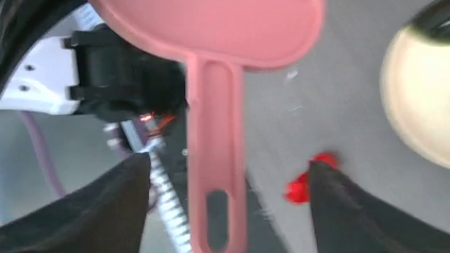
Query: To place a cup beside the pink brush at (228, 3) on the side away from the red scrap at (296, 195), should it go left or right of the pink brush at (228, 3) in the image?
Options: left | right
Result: left
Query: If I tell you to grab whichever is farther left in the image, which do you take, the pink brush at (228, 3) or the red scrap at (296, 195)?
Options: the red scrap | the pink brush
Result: the pink brush
